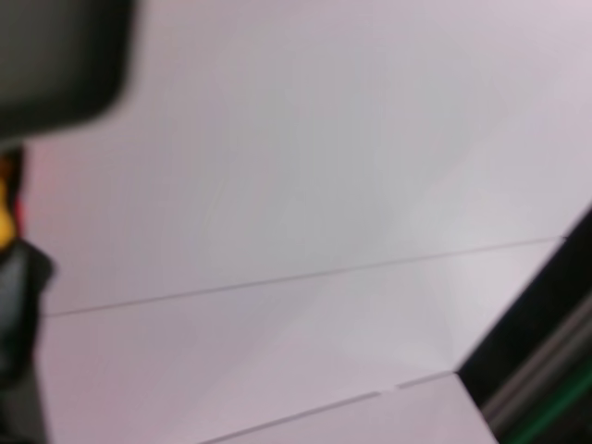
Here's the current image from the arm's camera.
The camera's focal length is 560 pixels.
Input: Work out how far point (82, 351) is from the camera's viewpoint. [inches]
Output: approximately 23.1 in
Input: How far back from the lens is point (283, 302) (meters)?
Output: approximately 0.686 m
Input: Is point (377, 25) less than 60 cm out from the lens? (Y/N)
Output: Y
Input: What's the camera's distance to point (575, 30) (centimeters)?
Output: approximately 56.2 cm
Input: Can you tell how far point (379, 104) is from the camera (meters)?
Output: approximately 0.518 m
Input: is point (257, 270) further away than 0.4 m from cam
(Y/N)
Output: Y
